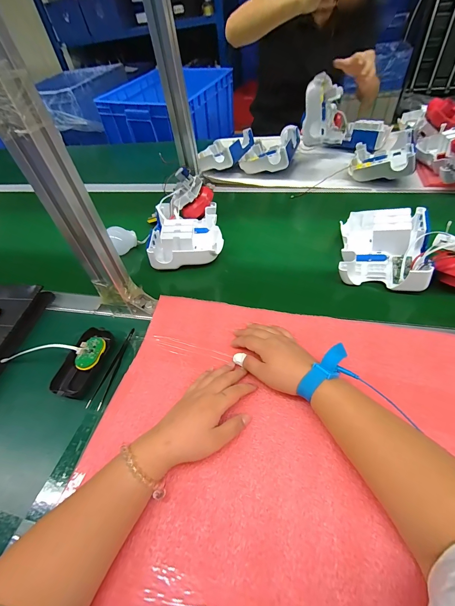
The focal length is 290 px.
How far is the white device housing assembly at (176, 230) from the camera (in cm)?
59.9
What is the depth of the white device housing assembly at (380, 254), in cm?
51.7
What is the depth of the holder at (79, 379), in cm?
43.3
